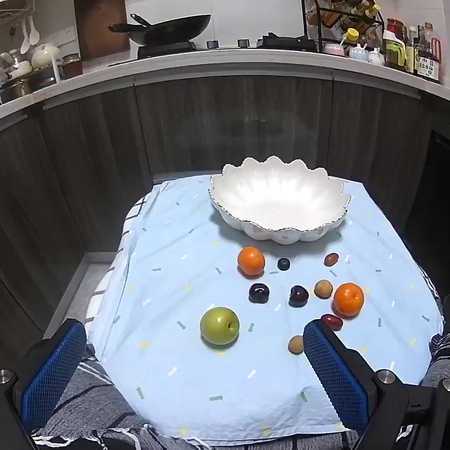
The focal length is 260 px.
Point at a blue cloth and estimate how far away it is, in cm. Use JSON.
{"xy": [251, 390], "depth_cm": 26.6}
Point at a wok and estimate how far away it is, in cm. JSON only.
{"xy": [177, 30], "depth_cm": 69.9}
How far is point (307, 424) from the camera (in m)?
0.239
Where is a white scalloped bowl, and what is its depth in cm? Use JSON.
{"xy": [277, 201], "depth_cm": 56.3}
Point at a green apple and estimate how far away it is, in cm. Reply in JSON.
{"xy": [220, 325], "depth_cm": 30.3}
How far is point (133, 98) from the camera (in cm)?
69.0
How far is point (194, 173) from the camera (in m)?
0.844
